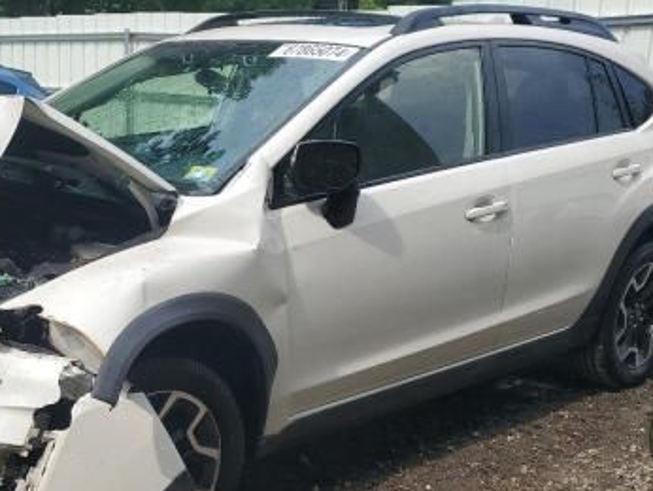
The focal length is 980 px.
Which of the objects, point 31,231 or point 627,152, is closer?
point 31,231

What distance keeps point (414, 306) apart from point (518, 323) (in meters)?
0.83

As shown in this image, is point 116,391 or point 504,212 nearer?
point 116,391

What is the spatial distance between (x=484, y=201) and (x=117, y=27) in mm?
12880

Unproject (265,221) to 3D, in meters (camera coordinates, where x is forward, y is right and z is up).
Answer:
(3.43, -0.21, 0.08)

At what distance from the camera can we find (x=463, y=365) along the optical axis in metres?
4.42

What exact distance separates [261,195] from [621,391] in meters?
2.95

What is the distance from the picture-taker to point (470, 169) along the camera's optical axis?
4309mm

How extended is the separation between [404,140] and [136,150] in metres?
1.08

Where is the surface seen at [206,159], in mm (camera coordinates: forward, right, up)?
(3644, -445, 318)

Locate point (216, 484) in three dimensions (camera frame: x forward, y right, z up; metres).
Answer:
(3.31, -0.38, -0.82)

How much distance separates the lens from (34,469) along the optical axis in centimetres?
269

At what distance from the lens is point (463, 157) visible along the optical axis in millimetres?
4316

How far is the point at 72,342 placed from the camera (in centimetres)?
285

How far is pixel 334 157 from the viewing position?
347 cm

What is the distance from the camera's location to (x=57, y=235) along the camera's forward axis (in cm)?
364

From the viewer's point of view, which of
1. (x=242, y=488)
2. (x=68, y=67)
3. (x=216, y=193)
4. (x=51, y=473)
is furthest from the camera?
(x=68, y=67)

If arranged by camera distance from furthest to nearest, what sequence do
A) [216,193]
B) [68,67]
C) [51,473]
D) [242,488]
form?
[68,67]
[242,488]
[216,193]
[51,473]

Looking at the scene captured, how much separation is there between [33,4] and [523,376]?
2619 cm

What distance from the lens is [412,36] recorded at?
13.7 feet

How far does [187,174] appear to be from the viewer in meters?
3.59

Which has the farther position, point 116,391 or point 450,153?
point 450,153

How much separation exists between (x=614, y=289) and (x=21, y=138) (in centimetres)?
321
